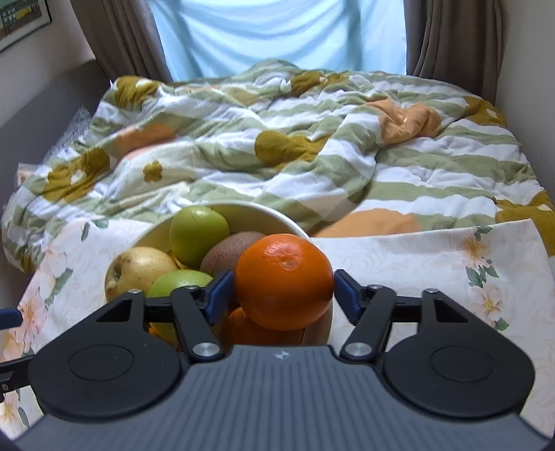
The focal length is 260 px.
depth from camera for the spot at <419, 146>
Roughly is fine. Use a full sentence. Seen from the camera, the spot at <419, 146> lies at a depth of 58 cm.
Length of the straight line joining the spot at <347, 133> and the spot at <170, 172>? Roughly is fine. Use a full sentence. Measured in 3D, the distance from the spot at <347, 133> to the spot at <170, 172> is 46 cm.
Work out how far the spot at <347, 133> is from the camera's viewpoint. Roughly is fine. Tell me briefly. The spot at <347, 133> sits 56 cm from the camera.
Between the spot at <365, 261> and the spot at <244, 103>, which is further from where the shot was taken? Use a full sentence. In this photo, of the spot at <244, 103> and the spot at <365, 261>, the more distant one is the spot at <244, 103>.
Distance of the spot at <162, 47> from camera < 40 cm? nope
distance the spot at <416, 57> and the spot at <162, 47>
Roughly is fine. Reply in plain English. Straight-line distance, the spot at <416, 57> to the spot at <162, 47>: 130 cm.
